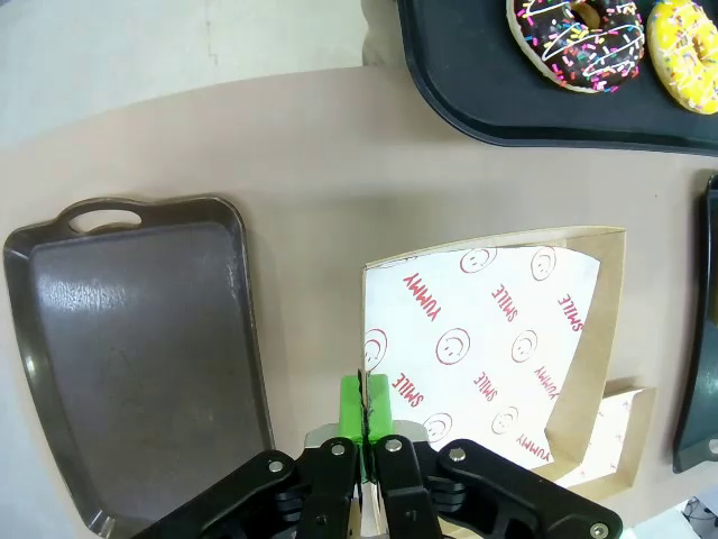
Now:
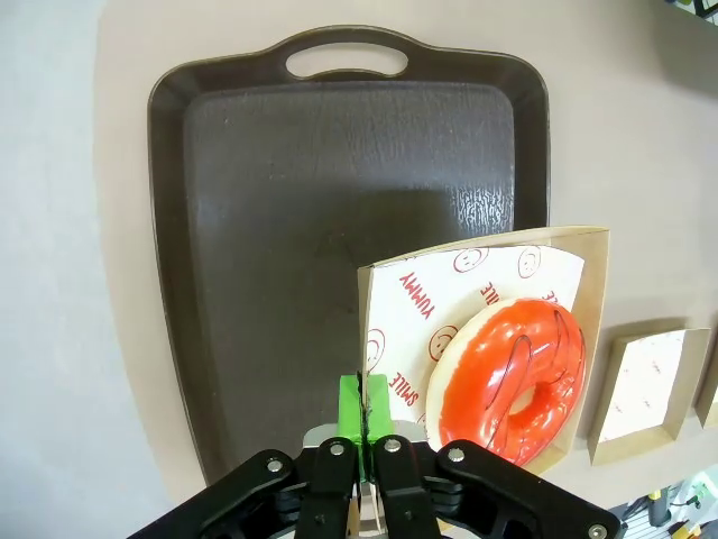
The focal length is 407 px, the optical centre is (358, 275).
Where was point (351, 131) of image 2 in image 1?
[117, 272]
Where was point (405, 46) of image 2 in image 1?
[130, 207]
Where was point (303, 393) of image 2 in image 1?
[124, 457]
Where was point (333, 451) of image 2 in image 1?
on the gripper
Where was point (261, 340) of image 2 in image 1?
[92, 418]
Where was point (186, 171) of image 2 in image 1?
[34, 300]
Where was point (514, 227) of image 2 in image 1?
[244, 340]
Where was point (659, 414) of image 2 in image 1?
hidden
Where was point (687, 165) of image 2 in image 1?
hidden
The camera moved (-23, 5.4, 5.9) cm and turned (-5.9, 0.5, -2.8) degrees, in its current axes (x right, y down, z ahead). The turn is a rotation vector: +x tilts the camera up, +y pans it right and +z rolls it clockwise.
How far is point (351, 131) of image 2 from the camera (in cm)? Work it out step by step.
In image 1: (117, 272)
Lens distortion: too large to triangulate
Depth by eye ≈ 28.2 cm
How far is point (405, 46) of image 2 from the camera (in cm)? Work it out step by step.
In image 1: (130, 207)
Lens distortion: too large to triangulate
Depth by eye ≈ 24.5 cm
